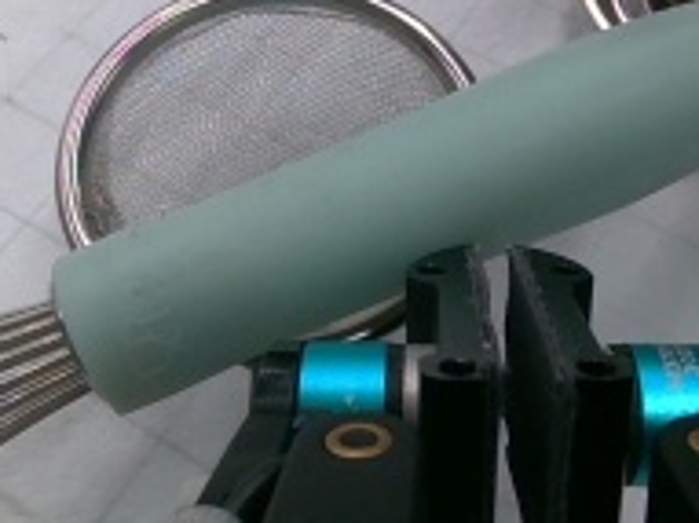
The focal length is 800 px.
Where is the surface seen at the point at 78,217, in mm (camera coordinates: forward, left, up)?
(124, 41, 7)

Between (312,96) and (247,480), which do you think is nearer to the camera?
(247,480)

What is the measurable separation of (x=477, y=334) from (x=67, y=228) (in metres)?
0.072

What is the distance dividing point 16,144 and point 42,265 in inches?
1.14

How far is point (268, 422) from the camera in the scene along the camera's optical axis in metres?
0.075

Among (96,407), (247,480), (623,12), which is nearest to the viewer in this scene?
(247,480)

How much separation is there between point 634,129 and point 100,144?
0.084 meters

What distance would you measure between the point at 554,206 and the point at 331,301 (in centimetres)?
2.9

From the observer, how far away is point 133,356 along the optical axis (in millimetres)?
98

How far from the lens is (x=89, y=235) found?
123mm

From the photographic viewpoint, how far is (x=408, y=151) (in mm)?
93

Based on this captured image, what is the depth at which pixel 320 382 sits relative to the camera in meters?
0.075

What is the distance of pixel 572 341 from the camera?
75mm

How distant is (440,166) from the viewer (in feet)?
0.302

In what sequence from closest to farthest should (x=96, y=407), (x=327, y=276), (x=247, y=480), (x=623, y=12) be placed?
(x=247, y=480) → (x=327, y=276) → (x=96, y=407) → (x=623, y=12)

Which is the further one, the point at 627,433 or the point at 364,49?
the point at 364,49

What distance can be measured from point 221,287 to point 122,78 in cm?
6.1

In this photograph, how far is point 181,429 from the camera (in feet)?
0.437

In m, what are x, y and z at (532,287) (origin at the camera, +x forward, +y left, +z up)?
(0.087, -0.020, -0.003)

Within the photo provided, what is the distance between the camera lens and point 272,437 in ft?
0.241

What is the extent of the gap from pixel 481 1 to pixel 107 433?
0.382 feet

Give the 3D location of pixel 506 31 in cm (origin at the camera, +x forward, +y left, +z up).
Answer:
(16.9, -3.4, 4.9)
